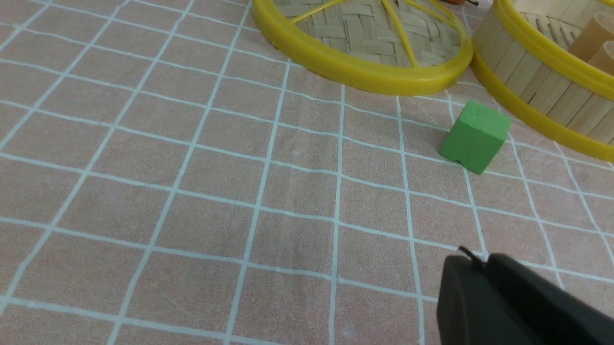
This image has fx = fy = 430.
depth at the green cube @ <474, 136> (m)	0.310
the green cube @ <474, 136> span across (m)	0.036
